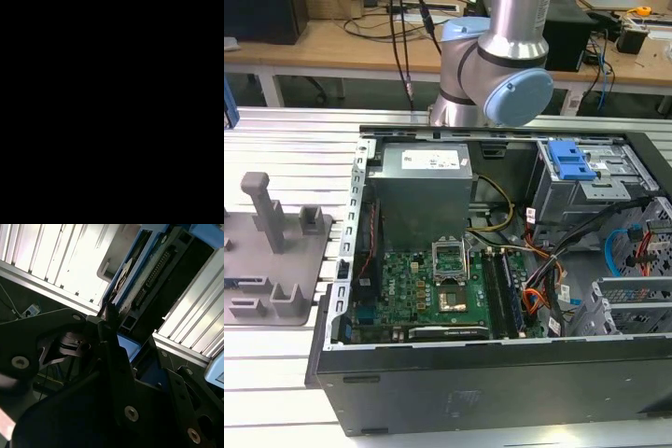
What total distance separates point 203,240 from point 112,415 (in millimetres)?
91

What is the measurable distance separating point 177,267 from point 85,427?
8.9 cm

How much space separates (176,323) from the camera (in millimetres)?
503

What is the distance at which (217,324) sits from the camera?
19.76 inches

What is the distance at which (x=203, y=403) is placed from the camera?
99mm

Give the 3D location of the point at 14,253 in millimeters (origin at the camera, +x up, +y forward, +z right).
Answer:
(187, 417, -221)

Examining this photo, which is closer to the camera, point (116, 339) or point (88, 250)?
point (116, 339)

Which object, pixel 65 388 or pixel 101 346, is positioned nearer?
pixel 65 388

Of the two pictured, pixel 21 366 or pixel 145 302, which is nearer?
pixel 21 366

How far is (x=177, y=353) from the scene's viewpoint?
55.2 cm

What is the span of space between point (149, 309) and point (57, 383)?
1.71 m

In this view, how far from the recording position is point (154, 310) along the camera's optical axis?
112 mm

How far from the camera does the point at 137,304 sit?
11.3 cm

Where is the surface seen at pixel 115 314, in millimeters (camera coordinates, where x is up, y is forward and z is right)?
(15, 134, 3)

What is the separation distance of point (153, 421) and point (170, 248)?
3.32 inches

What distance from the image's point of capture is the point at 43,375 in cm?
164.9

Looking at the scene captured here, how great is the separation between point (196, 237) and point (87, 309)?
409 mm

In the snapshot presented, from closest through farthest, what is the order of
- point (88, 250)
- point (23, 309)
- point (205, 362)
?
point (88, 250)
point (205, 362)
point (23, 309)

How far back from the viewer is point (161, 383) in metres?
0.10

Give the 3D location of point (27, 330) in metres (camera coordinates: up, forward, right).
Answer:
(0.003, 0.081, -0.037)

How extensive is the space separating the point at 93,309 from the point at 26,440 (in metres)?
0.45

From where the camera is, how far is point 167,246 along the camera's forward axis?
0.10 m

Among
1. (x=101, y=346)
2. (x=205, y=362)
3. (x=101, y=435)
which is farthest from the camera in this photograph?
(x=205, y=362)
